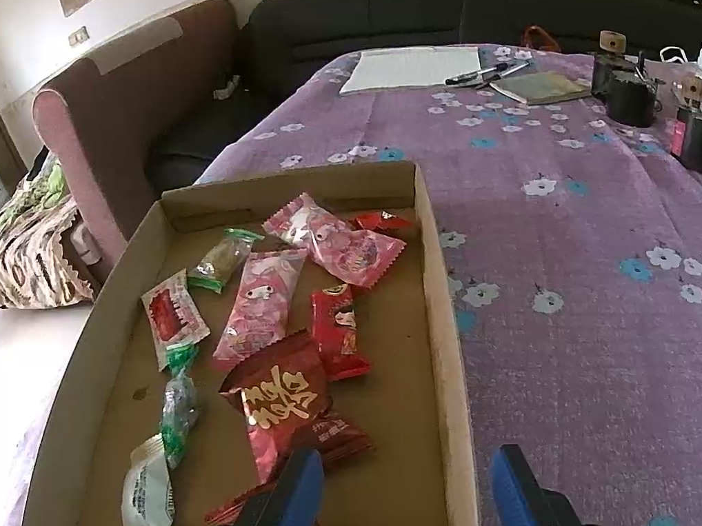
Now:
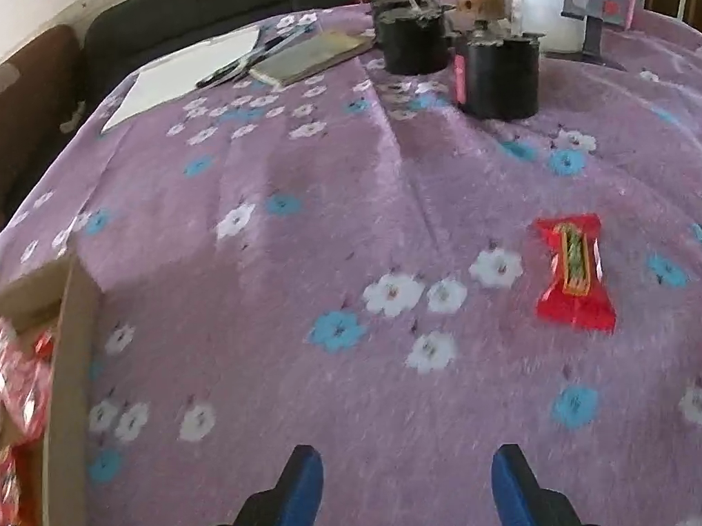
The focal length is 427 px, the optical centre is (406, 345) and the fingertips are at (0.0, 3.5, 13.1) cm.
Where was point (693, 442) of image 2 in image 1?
out of view
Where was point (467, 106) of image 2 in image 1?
[681, 159]
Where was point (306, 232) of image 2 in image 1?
[598, 209]
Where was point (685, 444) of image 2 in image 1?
out of view
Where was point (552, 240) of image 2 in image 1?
out of view
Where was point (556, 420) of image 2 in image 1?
out of view
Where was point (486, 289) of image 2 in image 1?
out of view
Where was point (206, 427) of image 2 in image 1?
[556, 306]
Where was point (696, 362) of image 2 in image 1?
out of view
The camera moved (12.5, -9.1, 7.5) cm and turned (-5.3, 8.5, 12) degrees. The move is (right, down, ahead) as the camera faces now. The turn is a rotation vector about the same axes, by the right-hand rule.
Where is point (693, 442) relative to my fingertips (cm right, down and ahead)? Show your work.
Match in image 1: out of view, so can't triangulate
Estimated depth ~ 13.9 cm
Right of the camera ~ 11.4 cm
Down from the camera ~ 3.9 cm
From the fingertips = (right, down, depth) - fingertips = (11.4, 3.9, 13.9) - (0.0, 3.5, 13.1) = (11.4, 0.4, 0.8) cm
Between the fingers? no
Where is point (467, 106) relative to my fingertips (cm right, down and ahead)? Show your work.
Match in image 1: (681, 159)
Lens distortion: too large to triangulate
Estimated depth ~ 24.8 cm
Right of the camera ~ 4.0 cm
Down from the camera ~ -15.7 cm
From the fingertips = (right, down, depth) - fingertips = (4.0, -15.7, 24.8) - (0.0, 3.5, 13.1) = (4.0, -19.2, 11.7) cm
Between the fingers? no
